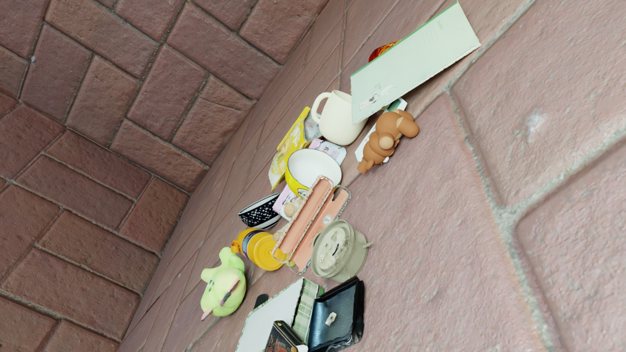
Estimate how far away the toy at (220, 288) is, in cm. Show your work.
Edge pixels: (223, 247), (223, 316)
Actual size across the view ≈ 16.7 cm
Apparent size = 316 - 247 = 69 px
Focal length ≈ 450 px
Distance = focal length · actual size / apparent size = 450 · 16.7 / 69 = 108.9 cm
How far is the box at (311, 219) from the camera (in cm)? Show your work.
Edge pixels: (331, 180), (279, 261)
Actual size across the view ≈ 18.1 cm
Apparent size = √((331 - 279)² + (261 - 180)²) = 96 px
Distance = focal length · actual size / apparent size = 450 · 18.1 / 96 = 84.8 cm
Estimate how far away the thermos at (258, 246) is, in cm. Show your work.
Edge pixels: (236, 237), (284, 264)
Actual size across the view ≈ 12.7 cm
Apparent size = √((284 - 236)² + (264 - 237)²) = 55 px
Distance = focal length · actual size / apparent size = 450 · 12.7 / 55 = 103.9 cm
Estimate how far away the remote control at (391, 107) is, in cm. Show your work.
Edge pixels: (401, 98), (358, 162)
Actual size across the view ≈ 14.5 cm
Apparent size = √((401 - 358)² + (162 - 98)²) = 77 px
Distance = focal length · actual size / apparent size = 450 · 14.5 / 77 = 84.7 cm
